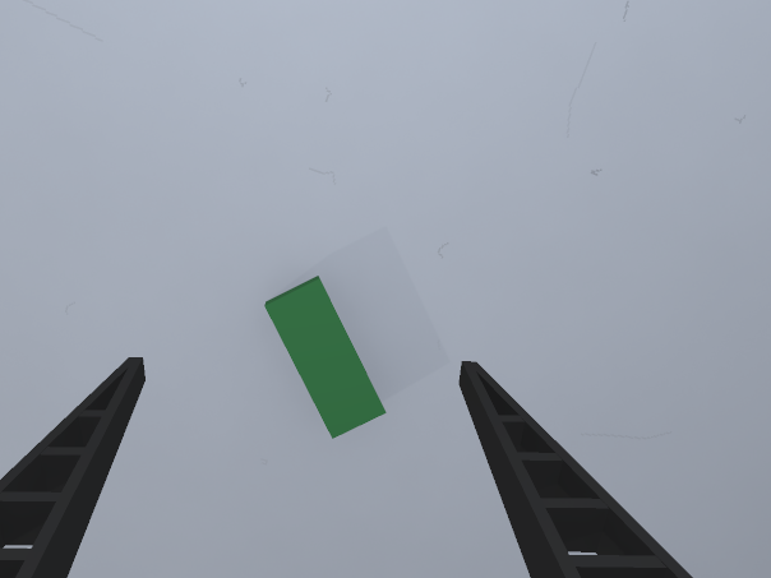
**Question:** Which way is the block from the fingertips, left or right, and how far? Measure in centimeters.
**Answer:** 0.9 cm to the right.

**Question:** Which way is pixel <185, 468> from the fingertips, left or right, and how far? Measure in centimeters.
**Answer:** 5.1 cm to the left.

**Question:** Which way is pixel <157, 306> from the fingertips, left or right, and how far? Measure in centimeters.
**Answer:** 6.1 cm to the left.

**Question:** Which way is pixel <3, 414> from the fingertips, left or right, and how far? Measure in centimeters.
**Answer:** 12.7 cm to the left.

